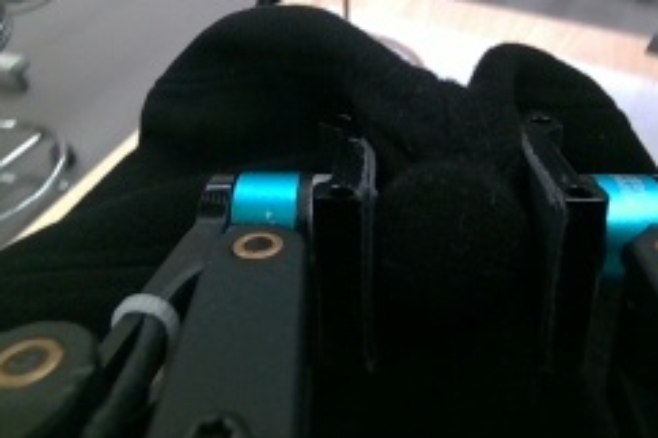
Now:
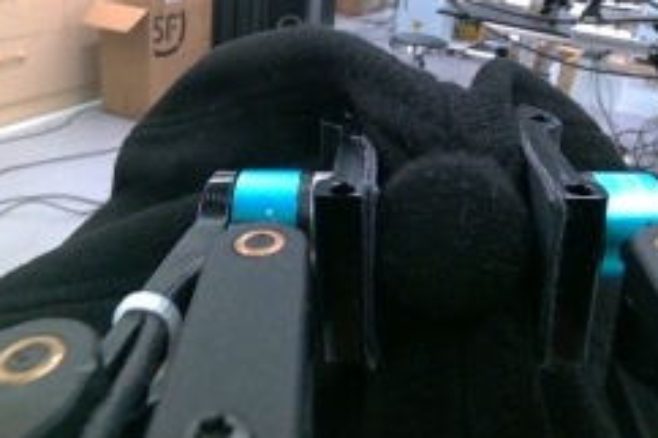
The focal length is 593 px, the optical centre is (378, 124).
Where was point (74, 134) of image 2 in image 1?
out of view
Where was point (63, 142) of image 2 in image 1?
out of view
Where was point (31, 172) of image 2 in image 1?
out of view
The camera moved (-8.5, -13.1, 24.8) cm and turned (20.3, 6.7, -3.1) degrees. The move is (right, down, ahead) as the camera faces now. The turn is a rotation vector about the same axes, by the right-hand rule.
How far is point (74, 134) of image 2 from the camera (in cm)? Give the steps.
In image 1: out of view, so can't triangulate
Depth by eye: about 250.2 cm
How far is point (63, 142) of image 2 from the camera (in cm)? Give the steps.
In image 1: out of view, so can't triangulate
Depth by eye: about 241.2 cm
